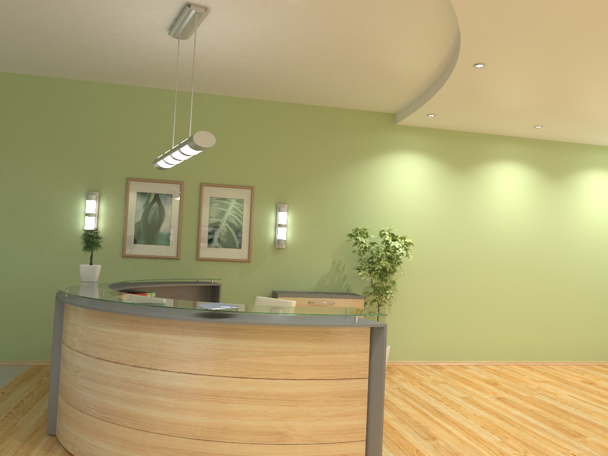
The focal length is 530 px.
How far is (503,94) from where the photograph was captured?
5852mm

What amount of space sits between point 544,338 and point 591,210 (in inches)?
82.5

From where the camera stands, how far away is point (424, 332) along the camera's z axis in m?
7.39

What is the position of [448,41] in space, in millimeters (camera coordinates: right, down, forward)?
(1333, -1717, 4856)

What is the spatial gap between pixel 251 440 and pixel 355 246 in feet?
14.1

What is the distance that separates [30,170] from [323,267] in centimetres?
386

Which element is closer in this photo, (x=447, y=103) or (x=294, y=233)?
(x=447, y=103)

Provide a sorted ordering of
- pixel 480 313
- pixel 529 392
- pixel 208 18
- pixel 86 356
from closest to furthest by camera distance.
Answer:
pixel 86 356 < pixel 208 18 < pixel 529 392 < pixel 480 313

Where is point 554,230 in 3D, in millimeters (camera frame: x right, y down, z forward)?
(3760, 31, 7892)

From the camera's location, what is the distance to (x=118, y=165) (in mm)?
6591

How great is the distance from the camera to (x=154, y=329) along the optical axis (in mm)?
3314

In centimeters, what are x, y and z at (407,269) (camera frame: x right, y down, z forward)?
(145, 58, 737)

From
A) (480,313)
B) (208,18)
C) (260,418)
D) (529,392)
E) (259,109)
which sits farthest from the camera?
(480,313)

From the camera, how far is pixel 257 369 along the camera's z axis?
126 inches

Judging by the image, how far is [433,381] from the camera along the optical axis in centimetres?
642

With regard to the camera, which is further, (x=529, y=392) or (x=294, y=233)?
(x=294, y=233)

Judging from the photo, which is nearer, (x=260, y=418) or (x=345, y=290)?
(x=260, y=418)

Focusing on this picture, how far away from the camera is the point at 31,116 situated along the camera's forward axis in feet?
21.0

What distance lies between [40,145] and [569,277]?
757 cm

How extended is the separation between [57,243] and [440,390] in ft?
16.0

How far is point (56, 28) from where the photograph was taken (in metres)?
4.96

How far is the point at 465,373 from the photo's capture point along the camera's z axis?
6.93 meters

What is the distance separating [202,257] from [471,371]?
3.90m
